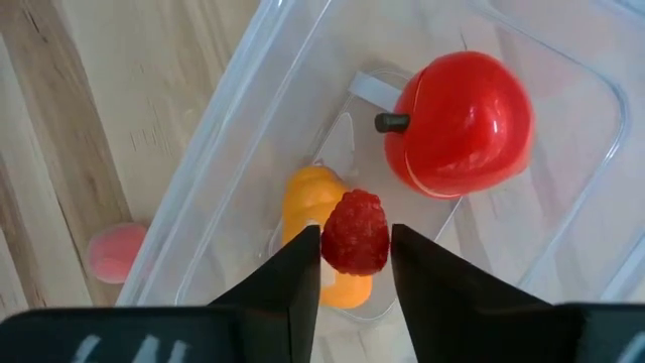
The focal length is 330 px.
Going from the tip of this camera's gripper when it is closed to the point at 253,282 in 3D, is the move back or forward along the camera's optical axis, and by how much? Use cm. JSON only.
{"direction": "back", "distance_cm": 4.3}

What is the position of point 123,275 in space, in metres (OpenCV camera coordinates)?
(-0.111, 0.050, 0.176)

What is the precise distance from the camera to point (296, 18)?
0.561ft

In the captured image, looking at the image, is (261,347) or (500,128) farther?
(500,128)

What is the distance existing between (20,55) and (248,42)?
0.138 m

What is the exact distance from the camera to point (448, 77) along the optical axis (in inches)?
4.79

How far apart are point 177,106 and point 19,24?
107mm

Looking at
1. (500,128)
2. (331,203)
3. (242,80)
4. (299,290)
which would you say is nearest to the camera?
(299,290)

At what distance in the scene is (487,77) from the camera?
114 mm

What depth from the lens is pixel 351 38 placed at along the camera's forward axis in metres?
0.169

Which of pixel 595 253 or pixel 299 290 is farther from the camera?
pixel 595 253

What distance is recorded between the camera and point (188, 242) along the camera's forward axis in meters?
0.189

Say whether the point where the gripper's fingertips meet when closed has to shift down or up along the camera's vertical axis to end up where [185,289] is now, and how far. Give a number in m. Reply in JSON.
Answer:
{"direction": "down", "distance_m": 0.045}

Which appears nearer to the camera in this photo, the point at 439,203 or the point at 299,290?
the point at 299,290

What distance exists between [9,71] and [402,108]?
0.229m

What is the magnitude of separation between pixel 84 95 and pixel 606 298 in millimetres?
306

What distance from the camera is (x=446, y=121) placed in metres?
0.119

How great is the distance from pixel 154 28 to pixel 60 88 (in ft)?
0.222

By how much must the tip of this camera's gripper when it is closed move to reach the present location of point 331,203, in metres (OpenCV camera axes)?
(-0.010, -0.009, 0.044)

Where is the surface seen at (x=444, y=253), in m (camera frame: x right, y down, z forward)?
(0.029, 0.018, 0.081)

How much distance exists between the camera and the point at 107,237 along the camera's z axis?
0.172 meters

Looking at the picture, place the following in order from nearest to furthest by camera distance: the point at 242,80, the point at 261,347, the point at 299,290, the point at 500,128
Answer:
the point at 261,347, the point at 299,290, the point at 500,128, the point at 242,80

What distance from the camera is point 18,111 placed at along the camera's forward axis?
0.635 ft

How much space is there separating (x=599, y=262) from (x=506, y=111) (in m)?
0.114

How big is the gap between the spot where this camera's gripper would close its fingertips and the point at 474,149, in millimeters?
52

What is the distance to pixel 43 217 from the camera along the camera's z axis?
0.198 m

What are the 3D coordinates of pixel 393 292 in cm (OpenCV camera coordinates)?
(3.5, 6.0, 17.9)
